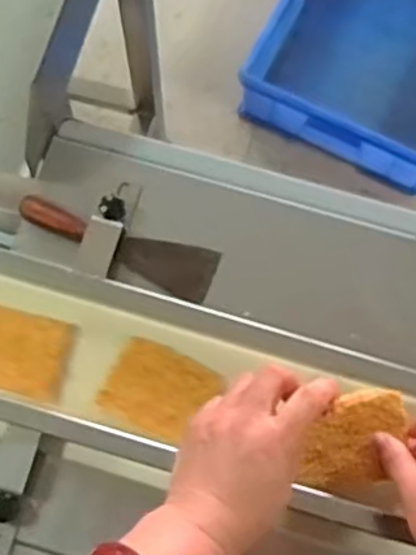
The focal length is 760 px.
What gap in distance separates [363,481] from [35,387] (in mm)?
277

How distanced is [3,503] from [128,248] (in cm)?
23.4

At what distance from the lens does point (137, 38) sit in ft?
3.54

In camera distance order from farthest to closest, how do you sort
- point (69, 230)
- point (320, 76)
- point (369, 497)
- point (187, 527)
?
point (320, 76)
point (69, 230)
point (369, 497)
point (187, 527)

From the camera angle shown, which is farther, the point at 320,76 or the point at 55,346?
the point at 320,76

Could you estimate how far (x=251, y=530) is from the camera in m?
0.49

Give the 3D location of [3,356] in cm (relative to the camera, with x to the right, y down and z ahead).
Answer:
(-17.3, 6.7, 63.4)

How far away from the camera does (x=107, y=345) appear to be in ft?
2.12

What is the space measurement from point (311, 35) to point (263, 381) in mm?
1118

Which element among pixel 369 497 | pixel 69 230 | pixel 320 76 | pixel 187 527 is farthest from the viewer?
pixel 320 76

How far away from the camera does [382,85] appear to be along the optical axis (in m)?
1.46

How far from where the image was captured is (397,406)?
1.946 ft

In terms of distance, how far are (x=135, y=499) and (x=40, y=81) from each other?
36.1 centimetres

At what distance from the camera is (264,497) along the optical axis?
1.624ft

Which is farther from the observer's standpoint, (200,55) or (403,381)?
(200,55)

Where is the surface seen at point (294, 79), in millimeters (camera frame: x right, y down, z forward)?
(165, -377, 1447)

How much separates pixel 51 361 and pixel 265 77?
3.017 ft

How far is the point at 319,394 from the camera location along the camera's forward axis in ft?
1.68

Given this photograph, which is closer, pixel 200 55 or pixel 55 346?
pixel 55 346

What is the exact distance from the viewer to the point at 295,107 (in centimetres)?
137.7

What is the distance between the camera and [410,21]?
59.81 inches

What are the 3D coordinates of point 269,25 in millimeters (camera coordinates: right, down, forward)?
(115, -474, 1423)

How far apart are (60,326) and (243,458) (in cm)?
22.4
